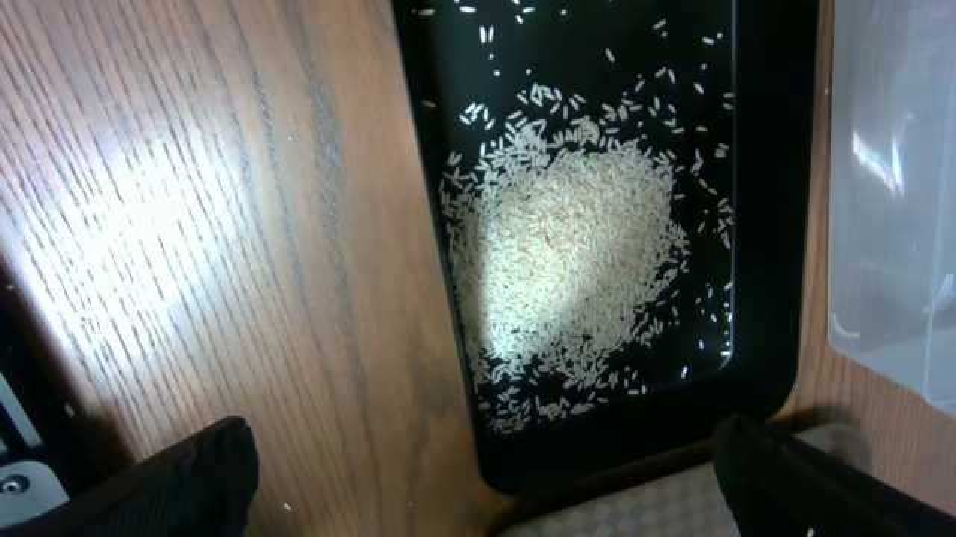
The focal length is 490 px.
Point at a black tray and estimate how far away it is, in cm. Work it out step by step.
Position in the image: (545, 455)
Opposite edges: (439, 246), (802, 246)
Size in pixels = 802 - 439 = 363 px
Actual size ~ 19.1 cm
Distance from the camera = focal length * actual size / size in pixels = 490 * 19.1 / 363 = 25.8 cm
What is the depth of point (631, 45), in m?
0.24
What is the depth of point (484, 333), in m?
0.26
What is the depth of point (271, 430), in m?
0.25
